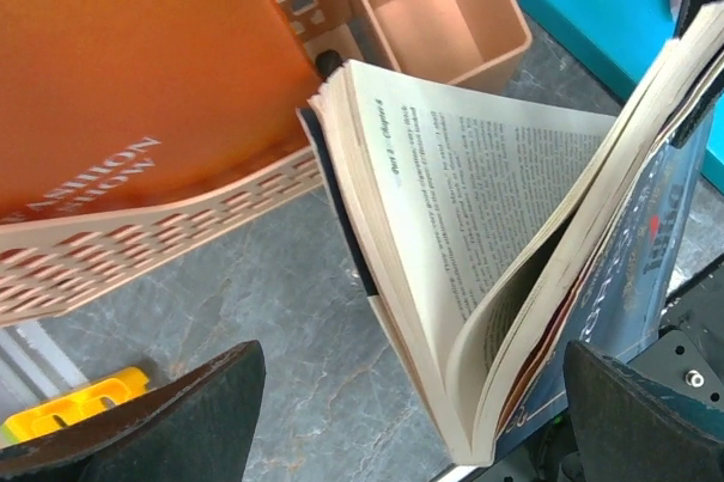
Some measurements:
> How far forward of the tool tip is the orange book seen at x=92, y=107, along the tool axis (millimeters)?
45 mm more.
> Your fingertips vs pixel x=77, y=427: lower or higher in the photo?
In the photo, the fingertips appear higher than pixel x=77, y=427.
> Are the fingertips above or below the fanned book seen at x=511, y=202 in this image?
The fingertips appear below the fanned book seen at x=511, y=202 in the image.
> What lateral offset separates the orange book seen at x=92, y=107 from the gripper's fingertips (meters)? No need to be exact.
Close to 0.09 m to the left.
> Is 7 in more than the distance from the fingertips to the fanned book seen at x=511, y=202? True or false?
True
